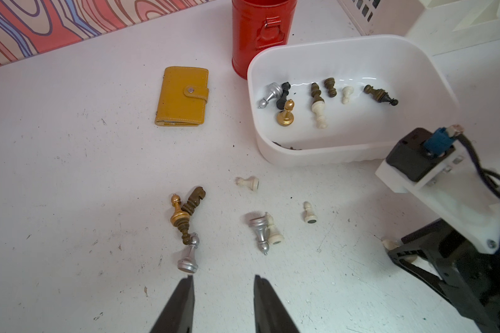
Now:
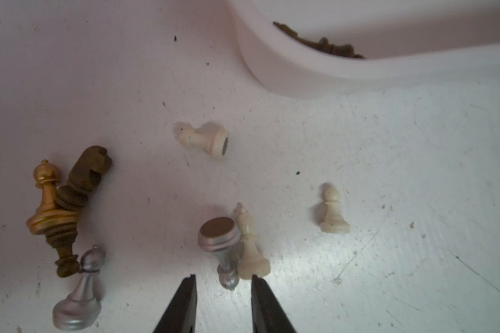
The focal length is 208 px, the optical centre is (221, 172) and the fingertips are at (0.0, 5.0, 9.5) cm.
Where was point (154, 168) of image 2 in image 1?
[225, 197]
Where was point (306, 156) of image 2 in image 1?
[294, 190]
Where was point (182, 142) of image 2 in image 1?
[238, 184]
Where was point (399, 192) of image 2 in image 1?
[339, 205]
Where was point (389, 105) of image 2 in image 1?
[326, 169]
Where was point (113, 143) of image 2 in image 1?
[205, 187]
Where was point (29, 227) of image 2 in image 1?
[171, 220]
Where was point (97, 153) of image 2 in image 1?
[201, 189]
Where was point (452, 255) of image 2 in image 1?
[372, 235]
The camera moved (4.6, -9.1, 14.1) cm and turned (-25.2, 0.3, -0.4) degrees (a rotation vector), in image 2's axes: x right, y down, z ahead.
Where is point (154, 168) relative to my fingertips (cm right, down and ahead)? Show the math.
Match in image 1: (225, 197)
Lens distortion: small
With the camera's turn undone = (225, 197) rotated by (25.2, -0.3, 0.4) degrees = (224, 103)
Disparity in x = 224 - 154 = 70 px
Pixels from centre = 224 - 221 = 3 px
Depth = (focal length * move right - pixels from centre * move ahead) / disparity = (208 * 4.6 - 3 * 14.1) / 70 = (956.8 - 42.3) / 70 = 914.5 / 70 = 13.1 cm
Right of the camera = (x - centre x) * depth / focal length = (154 - 221) * 13.1 / 208 = -4.2 cm
Down from the camera = (y - centre y) * depth / focal length = (168 - 172) * 13.1 / 208 = -0.3 cm
From the fingertips = (right, down, depth) - fingertips = (-4.2, -0.3, 13.1) - (0.0, 5.0, 9.5) = (-4.2, -5.3, 3.6) cm
Between the fingers? no
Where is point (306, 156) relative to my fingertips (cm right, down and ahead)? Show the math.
Match in image 1: (294, 190)
Lens distortion: small
With the camera's turn undone = (294, 190) rotated by (25.2, -0.3, 0.4) degrees = (297, 96)
Disparity in y = 96 - 156 = -60 px
Pixels from centre = 96 - 172 = -76 px
Depth = (focal length * move down - pixels from centre * move ahead) / disparity = (208 * (-9.1) - (-76) * 14.1) / (-60) = (-1892.8 - (-1071.6)) / (-60) = -821.2 / (-60) = 13.7 cm
Right of the camera = (x - centre x) * depth / focal length = (306 - 221) * 13.7 / 208 = 5.6 cm
Down from the camera = (y - centre y) * depth / focal length = (156 - 172) * 13.7 / 208 = -1.1 cm
From the fingertips = (right, down, depth) - fingertips = (5.6, -1.1, 13.7) - (0.0, 5.0, 9.5) = (5.6, -6.1, 4.2) cm
Between the fingers? no
